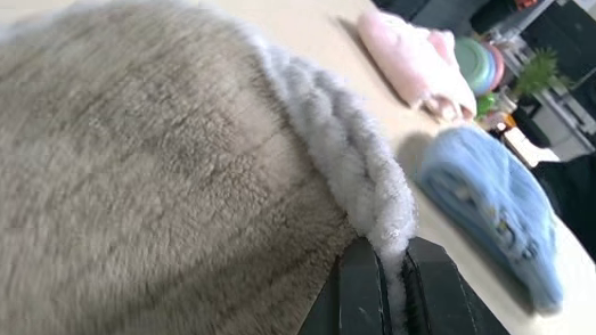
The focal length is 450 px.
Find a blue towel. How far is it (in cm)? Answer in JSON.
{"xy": [476, 181], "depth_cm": 34.4}
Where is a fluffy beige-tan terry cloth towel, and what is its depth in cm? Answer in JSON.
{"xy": [180, 176], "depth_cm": 9.4}
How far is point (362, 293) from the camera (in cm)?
7.1
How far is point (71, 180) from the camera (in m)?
0.09
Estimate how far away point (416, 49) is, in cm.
49.1
